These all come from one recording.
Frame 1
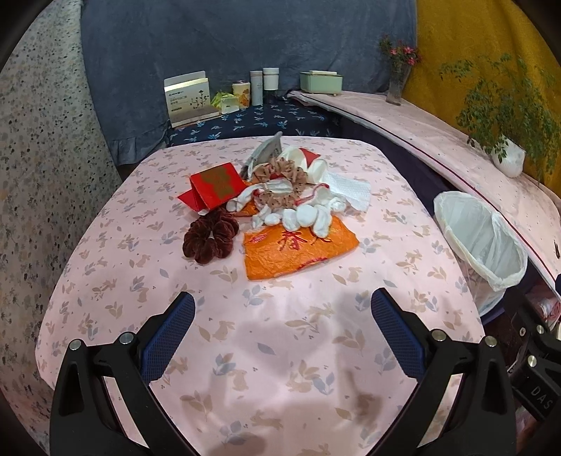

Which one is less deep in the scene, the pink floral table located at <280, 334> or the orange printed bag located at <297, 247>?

the pink floral table

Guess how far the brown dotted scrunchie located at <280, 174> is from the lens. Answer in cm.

30.0 centimetres

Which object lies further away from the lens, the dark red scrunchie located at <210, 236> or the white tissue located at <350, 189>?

the white tissue

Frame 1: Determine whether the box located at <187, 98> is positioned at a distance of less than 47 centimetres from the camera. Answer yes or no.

no

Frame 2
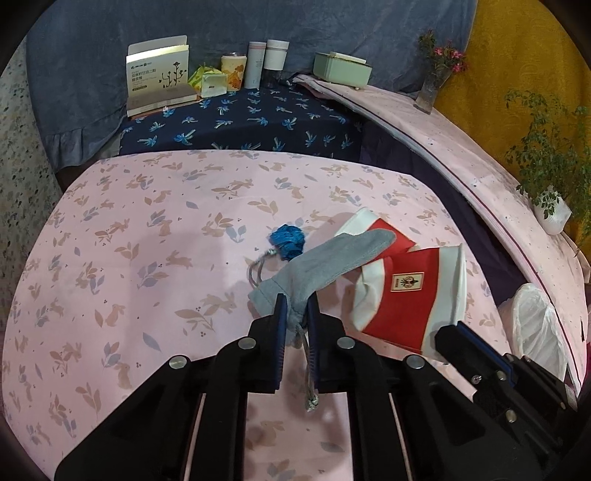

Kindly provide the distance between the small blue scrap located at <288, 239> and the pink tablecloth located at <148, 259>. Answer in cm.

14.0 centimetres

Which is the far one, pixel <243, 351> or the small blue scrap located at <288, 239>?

the small blue scrap located at <288, 239>

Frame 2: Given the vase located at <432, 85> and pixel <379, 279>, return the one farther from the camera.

the vase located at <432, 85>

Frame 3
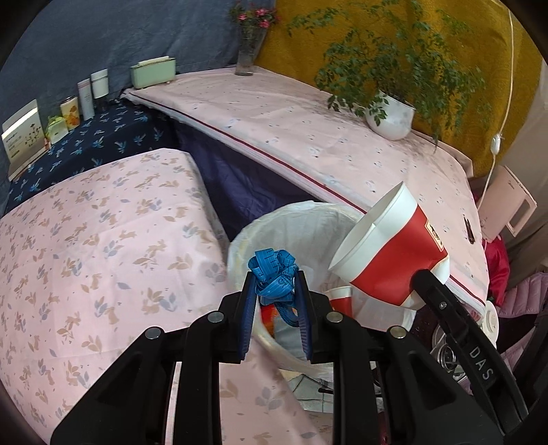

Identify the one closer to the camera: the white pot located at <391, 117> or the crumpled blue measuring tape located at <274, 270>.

the crumpled blue measuring tape

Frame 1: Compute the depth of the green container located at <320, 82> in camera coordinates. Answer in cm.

85.2 centimetres

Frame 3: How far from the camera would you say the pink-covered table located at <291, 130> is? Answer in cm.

45.1 centimetres

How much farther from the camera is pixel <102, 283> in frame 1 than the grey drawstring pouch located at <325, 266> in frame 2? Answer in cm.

10.5 centimetres

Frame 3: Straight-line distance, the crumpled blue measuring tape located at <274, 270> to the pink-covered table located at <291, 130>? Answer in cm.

41.1 centimetres

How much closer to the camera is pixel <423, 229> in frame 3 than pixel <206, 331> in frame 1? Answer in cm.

7.2 centimetres

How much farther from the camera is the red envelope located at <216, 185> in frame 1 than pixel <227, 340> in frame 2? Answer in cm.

12.7 centimetres

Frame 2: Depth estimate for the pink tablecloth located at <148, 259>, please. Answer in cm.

18.7 centimetres

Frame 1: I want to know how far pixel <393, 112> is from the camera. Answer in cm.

77.1 centimetres

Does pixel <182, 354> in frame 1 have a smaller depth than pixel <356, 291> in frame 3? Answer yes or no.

yes

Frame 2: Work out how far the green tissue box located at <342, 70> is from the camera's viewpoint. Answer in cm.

62.3 centimetres

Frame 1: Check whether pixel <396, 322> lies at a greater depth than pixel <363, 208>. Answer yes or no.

no

